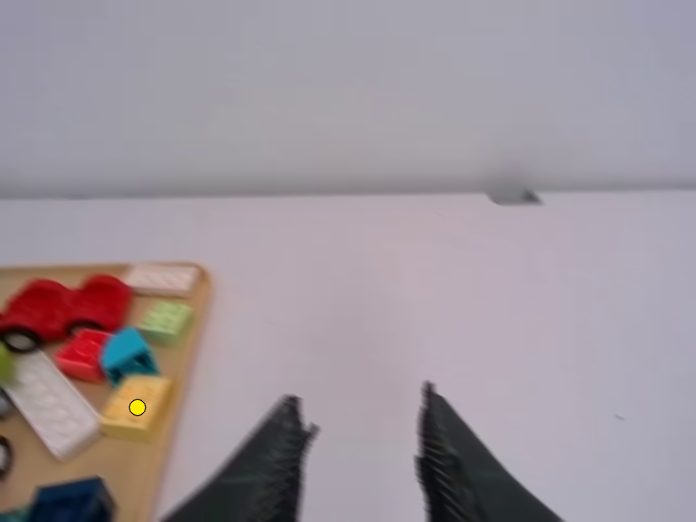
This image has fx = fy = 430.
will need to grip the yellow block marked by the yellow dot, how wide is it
0.038 m
